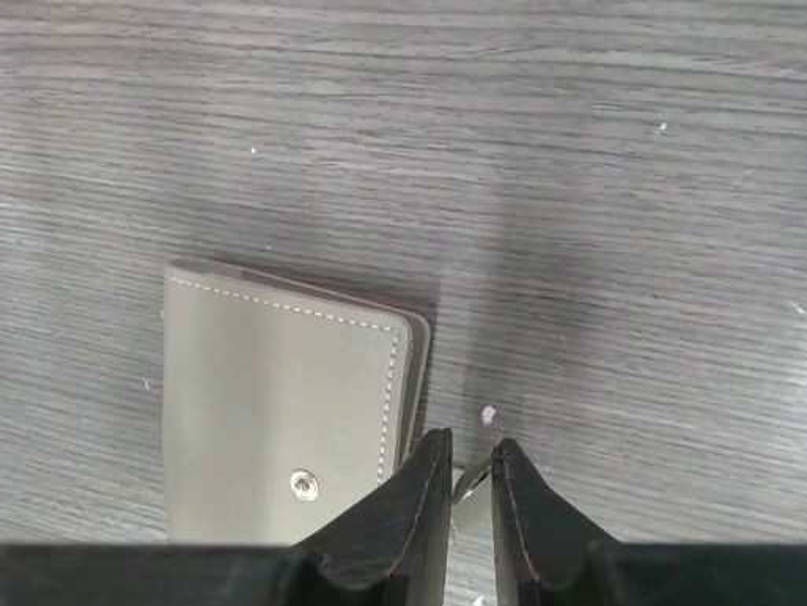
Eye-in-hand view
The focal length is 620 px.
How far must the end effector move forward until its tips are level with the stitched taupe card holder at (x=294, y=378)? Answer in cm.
About 2.2 cm
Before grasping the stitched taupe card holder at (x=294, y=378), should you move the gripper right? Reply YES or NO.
NO
